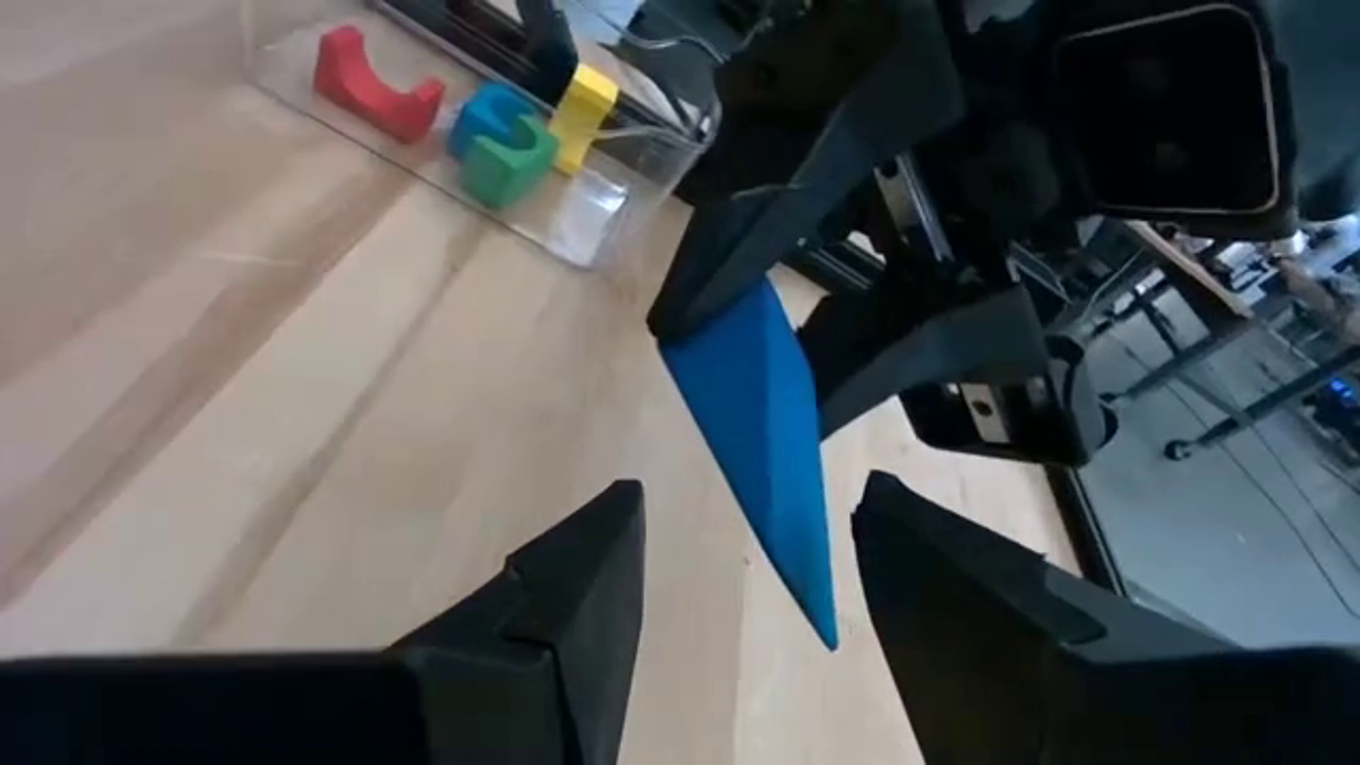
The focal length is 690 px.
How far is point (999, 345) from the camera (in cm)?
17.2
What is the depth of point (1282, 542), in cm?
352.3
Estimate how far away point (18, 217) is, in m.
0.256
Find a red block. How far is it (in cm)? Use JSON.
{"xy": [398, 113], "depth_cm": 39.5}
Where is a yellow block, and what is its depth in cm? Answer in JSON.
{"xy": [591, 92], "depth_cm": 43.1}
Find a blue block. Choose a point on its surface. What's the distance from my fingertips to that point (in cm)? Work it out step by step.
Where the fingertips would meet: at (753, 502), depth ≈ 10.9 cm
Blue block: at (494, 109), depth ≈ 39.2 cm
Forward = object depth − fingertip depth = 39.2 − 10.9 = 28.3 cm
Right of the fingertips ≈ -12.0 cm
Down from the fingertips ≈ -17.5 cm
Straight-line distance = √(forward² + right² + down²) = √(28.3² + (-12.0)² + (-17.5)²) = 35.4 cm
